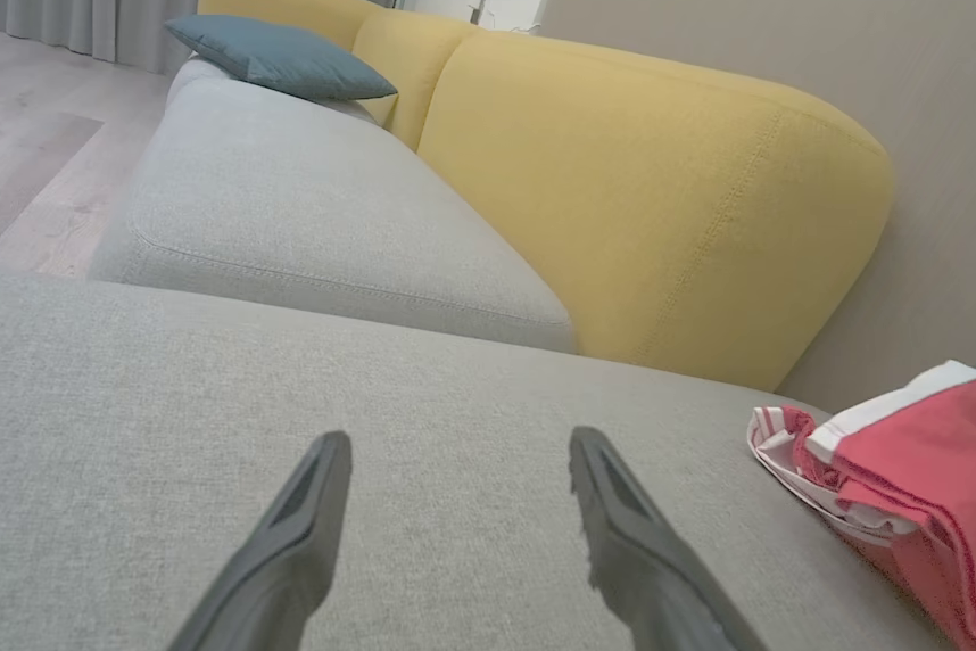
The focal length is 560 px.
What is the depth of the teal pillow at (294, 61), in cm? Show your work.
Actual span ≈ 66.2 cm
Edge pixels: (166, 25), (396, 90)
Span in pixels = √((396 - 166)² + (90 - 25)²) = 239 px
Distance from the camera = focal length × actual span / span in pixels = 560 × 66.2 / 239 = 155.1 cm
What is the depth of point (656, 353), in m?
0.717
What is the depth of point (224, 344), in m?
0.330
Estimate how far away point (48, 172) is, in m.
1.415
